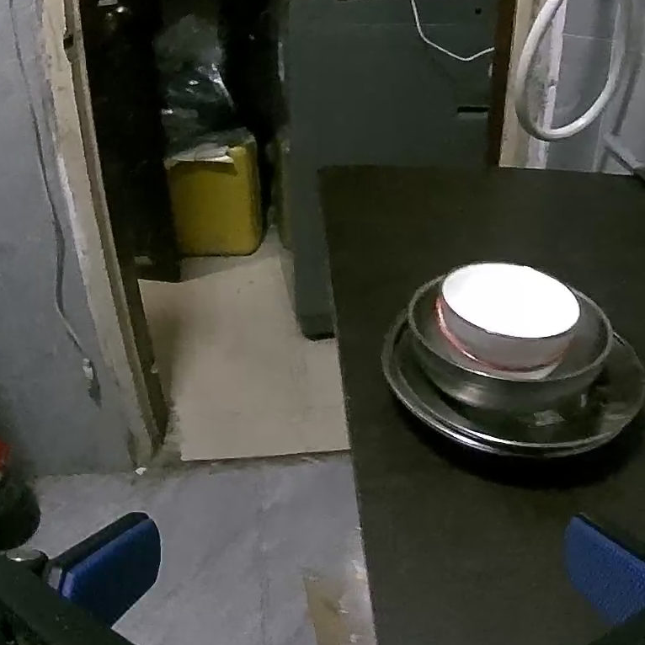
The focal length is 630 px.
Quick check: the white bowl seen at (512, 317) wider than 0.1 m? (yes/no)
no

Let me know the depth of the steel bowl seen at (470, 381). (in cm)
approximately 36.0 cm

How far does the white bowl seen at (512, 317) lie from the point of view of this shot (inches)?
approximately 14.3 in

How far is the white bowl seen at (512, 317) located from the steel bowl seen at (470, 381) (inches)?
approximately 1.8 in

